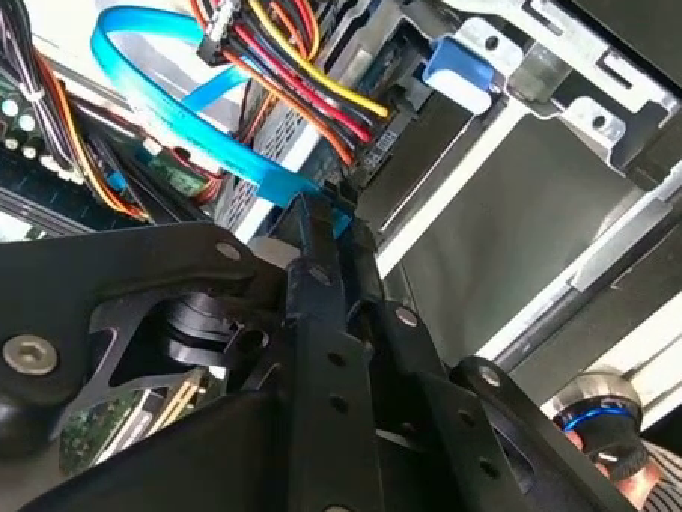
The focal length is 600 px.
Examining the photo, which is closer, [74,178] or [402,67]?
[402,67]

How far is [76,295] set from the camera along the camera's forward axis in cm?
7.9

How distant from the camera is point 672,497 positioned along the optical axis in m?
0.775

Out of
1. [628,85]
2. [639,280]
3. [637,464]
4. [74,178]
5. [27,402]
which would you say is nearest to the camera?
[27,402]

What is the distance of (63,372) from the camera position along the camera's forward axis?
6.8cm

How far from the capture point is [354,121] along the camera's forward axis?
15.1 cm

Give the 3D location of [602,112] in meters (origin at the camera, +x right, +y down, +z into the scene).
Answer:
(0.064, -0.035, 0.153)

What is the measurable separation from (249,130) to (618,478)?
35.9 centimetres

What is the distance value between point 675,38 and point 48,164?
0.260 m

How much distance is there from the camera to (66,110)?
229mm

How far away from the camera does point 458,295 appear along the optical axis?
0.251 meters

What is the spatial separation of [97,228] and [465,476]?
251mm

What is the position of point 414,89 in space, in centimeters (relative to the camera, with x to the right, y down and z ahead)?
(1.8, -4.1, 15.2)

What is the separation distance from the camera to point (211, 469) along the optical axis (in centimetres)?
6.9

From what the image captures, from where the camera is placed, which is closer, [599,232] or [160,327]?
[160,327]

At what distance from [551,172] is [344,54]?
9.6cm

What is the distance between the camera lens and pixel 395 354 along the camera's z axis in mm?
113
